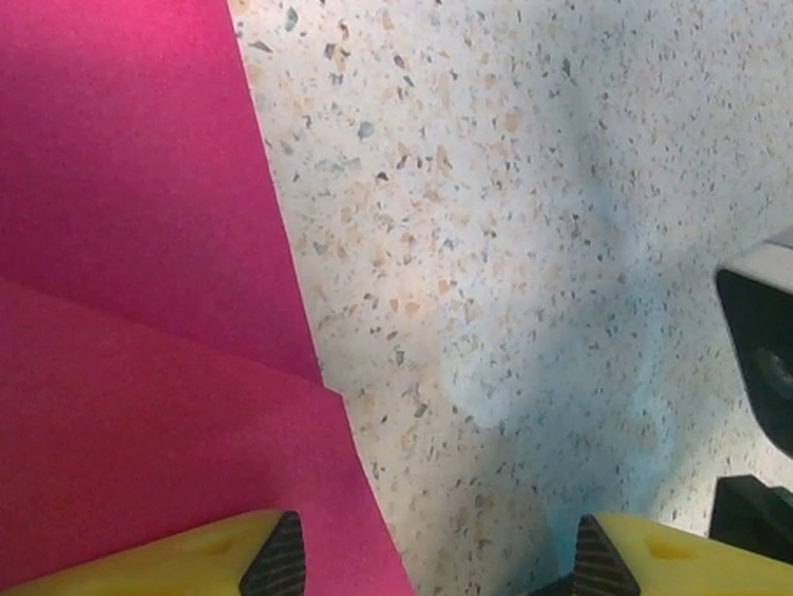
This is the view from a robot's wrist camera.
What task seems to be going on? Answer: Possibly handling or folding the pink material.
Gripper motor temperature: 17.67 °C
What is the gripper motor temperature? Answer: The gripper motor temperature is 17.67 °C.
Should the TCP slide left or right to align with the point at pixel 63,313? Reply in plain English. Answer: left
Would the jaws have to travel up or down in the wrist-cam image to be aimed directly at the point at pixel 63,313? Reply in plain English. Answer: Shift up.
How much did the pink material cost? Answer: Can't tell from the photo.
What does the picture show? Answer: Yellow gripper fingers with dark ridged tips are over a speckled pale surface, with flat magenta-pink material on the left and a black and white object at the right edge.
